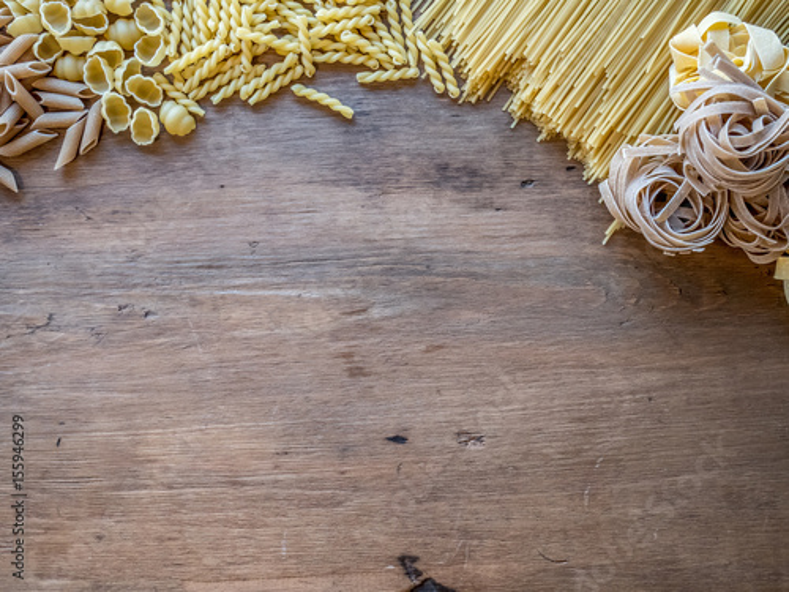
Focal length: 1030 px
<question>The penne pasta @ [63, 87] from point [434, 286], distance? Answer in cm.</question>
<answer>30.4</answer>
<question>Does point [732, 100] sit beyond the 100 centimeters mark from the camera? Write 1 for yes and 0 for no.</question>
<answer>0</answer>
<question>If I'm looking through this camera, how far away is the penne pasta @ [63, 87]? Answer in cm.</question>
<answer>74.1</answer>
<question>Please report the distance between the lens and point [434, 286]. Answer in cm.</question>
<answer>74.5</answer>
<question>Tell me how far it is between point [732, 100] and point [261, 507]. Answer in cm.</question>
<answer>42.8</answer>
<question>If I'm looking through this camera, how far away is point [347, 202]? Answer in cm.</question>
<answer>74.9</answer>
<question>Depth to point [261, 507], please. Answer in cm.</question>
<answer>74.0</answer>
